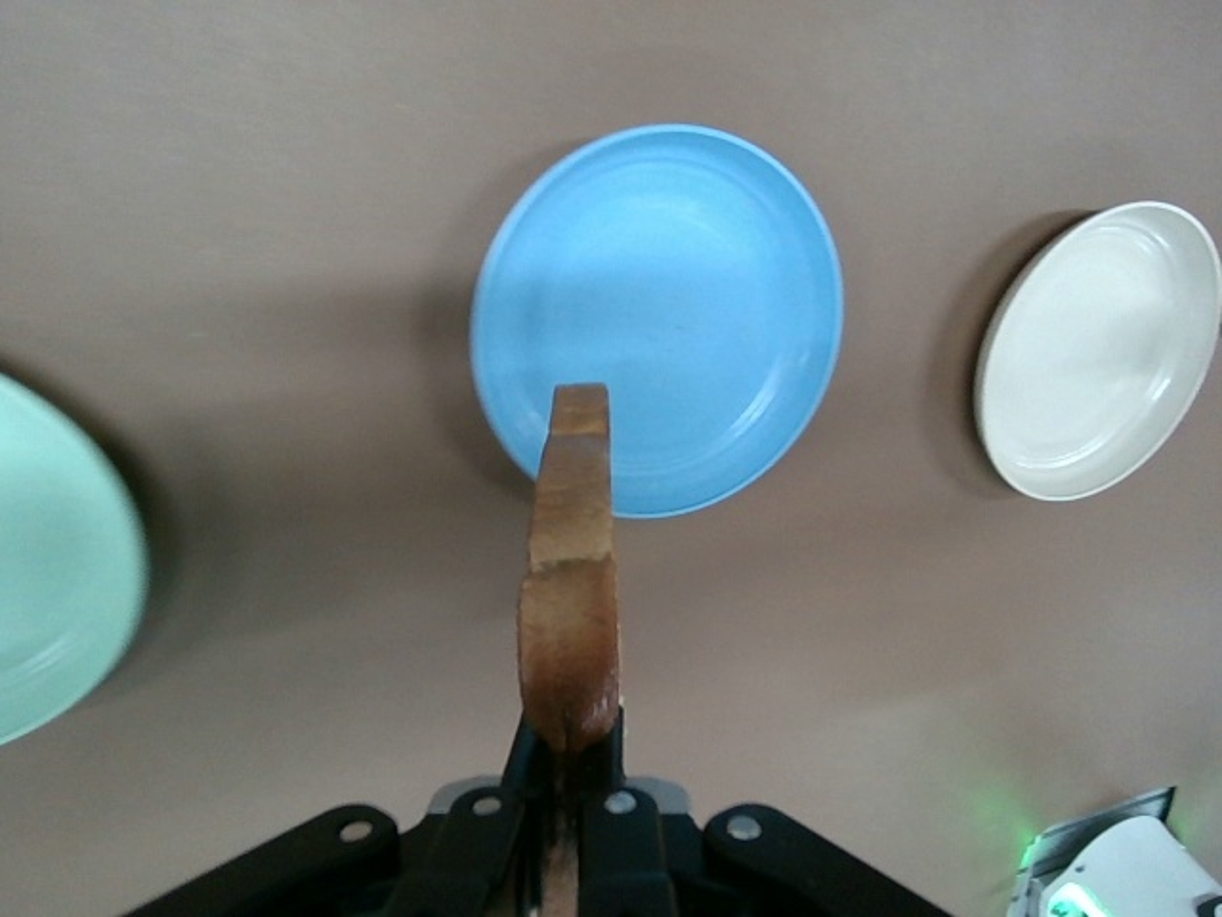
The true width of the brown wholemeal bread slice at (569, 572) is 1.5 cm.
The camera depth at the brown wholemeal bread slice at (569, 572) is 12.7 cm.
